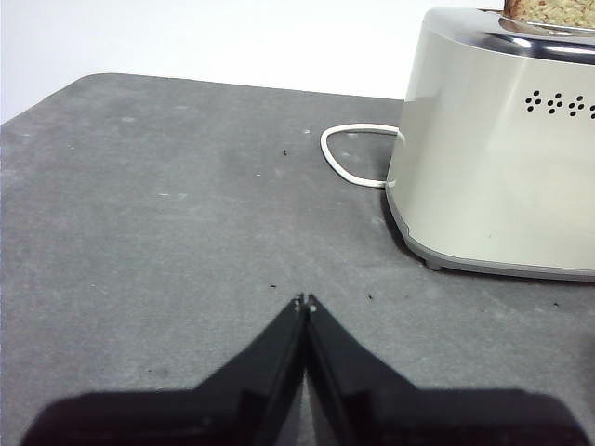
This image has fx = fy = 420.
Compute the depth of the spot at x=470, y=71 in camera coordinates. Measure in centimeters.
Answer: about 26.9 cm
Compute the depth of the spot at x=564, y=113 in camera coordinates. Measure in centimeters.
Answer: about 26.2 cm
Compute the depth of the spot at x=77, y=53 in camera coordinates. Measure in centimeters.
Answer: about 71.3 cm
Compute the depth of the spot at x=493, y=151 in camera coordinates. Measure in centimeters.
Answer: about 28.2 cm
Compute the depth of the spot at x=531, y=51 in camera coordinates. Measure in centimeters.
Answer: about 24.9 cm
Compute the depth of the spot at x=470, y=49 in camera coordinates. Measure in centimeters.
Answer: about 26.4 cm
